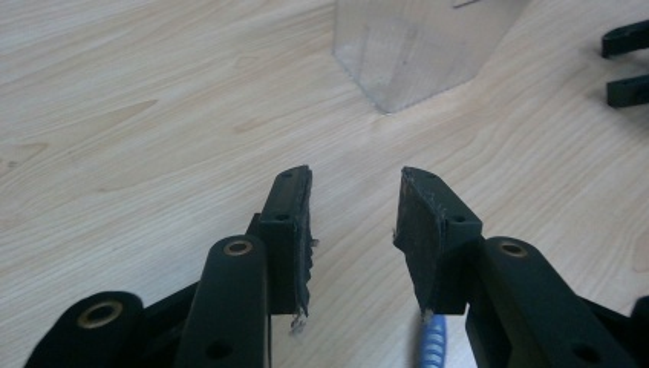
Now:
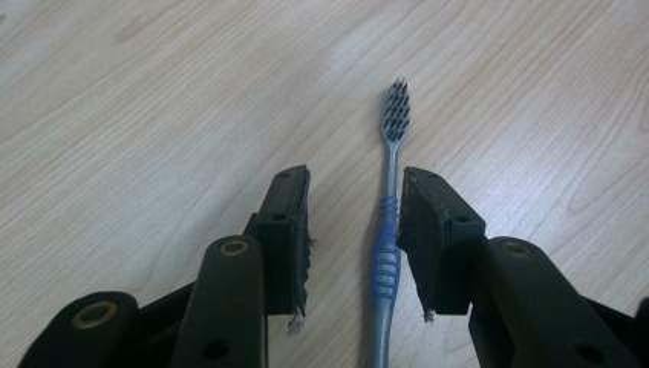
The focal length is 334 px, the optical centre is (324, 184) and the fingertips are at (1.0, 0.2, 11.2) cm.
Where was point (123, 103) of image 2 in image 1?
[229, 176]
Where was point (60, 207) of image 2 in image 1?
[159, 247]
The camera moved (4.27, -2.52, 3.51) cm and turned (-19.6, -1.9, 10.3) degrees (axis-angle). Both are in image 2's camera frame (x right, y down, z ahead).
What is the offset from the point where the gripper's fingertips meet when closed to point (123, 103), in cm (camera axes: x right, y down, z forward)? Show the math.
Same point in image 1: (229, 176)
Lens distortion: small
Without the rotation = (229, 176) rotated by (19.6, 1.9, -10.3) degrees = (225, 75)
Shift in x = 225 − 123 = 102 px
Pixels from centre = 225 − 324 = -99 px
Depth = (focal length × move right − pixels from centre × move ahead) / shift = (334 × 4.27 − (-99) × 3.51) / 102 = (1426.18 − (-347.49)) / 102 = 1773.67 / 102 = 17.4 cm
Right of the camera ≈ -10.6 cm
Down from the camera ≈ -4.3 cm
From the fingertips = (right, down, depth) − fingertips = (-10.6, -4.3, 17.4) − (1.0, 0.2, 11.2) = (-11.6, -4.5, 6.2) cm
Between the fingers? no
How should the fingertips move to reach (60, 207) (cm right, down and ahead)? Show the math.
Same point in image 1: (159, 247)
Lens distortion: small
Without the rotation = (159, 247) rotated by (19.6, 1.9, -10.3) degrees = (179, 159)
Shift in x = 179 − 60 = 119 px
Pixels from centre = 179 − 324 = -145 px
Depth = (focal length × move right − pixels from centre × move ahead) / shift = (334 × 4.27 − (-145) × 3.51) / 119 = (1426.18 − (-508.95)) / 119 = 1935.13 / 119 = 16.3 cm
Right of the camera ≈ -13.1 cm
Down from the camera ≈ 1.2 cm
From the fingertips = (right, down, depth) − fingertips = (-13.1, 1.2, 16.3) − (1.0, 0.2, 11.2) = (-14.1, 1.0, 5.1) cm
Between the fingers? no
